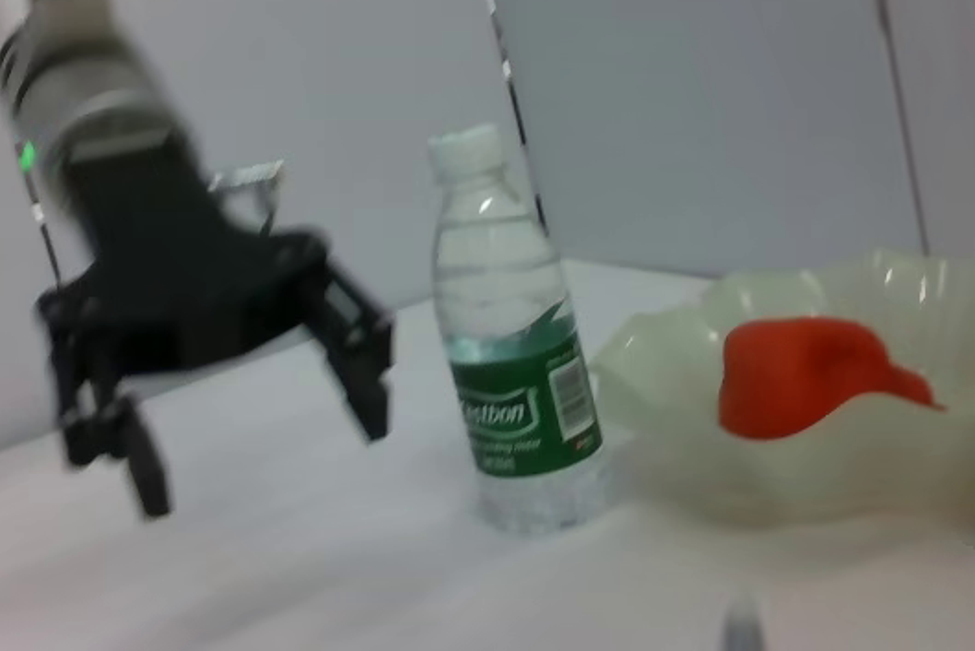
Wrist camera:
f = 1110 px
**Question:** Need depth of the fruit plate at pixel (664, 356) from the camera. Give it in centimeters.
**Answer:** 55.1

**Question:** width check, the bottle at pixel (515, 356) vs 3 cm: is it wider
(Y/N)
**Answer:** Y

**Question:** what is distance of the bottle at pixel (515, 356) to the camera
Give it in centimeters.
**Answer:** 46.4

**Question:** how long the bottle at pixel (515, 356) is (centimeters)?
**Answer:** 17.5

